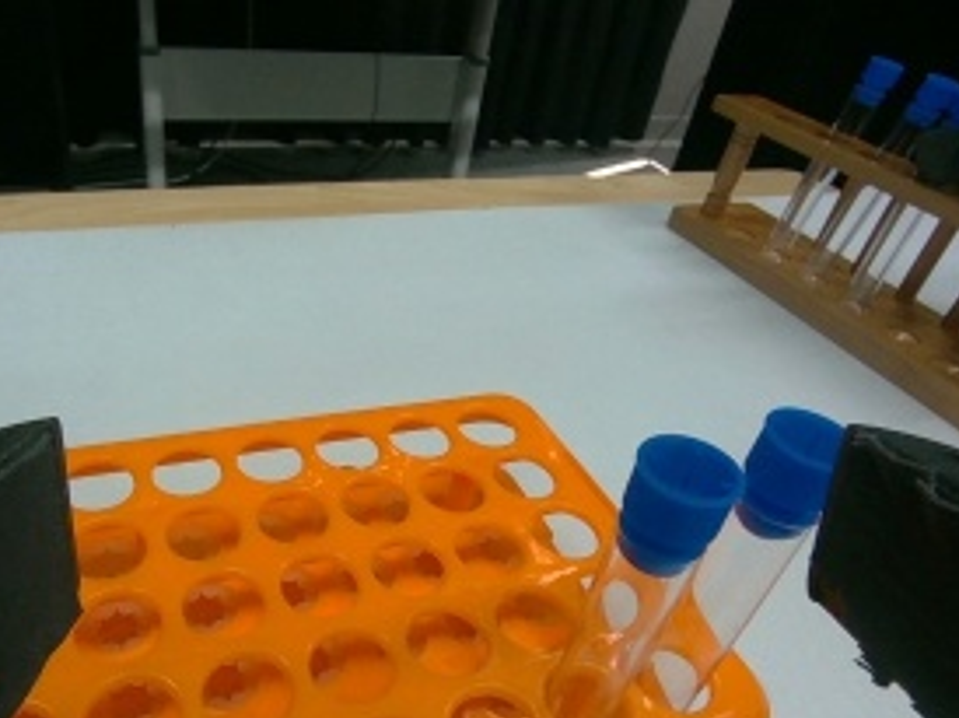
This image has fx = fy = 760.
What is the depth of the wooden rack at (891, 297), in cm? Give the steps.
Physical size: about 8.6 cm
Endpoints: (864, 361), (937, 190)
Apparent size = sqrt((937 - 864)^2 + (361 - 190)^2) = 186 px
Distance from the camera = focal length * physical size / apparent size = 760 * 8.6 / 186 = 35.1 cm
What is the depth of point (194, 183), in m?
1.969
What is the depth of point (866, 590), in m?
0.078
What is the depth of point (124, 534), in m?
0.183
